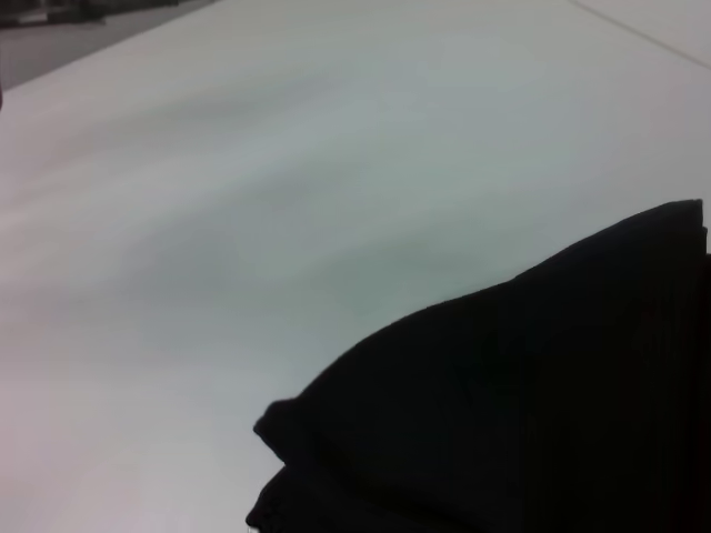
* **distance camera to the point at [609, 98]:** 43.3 cm
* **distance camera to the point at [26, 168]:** 50.8 cm
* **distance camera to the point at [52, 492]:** 31.6 cm
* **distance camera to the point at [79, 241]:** 43.8 cm
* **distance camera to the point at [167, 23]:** 62.8 cm
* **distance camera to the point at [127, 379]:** 35.3 cm
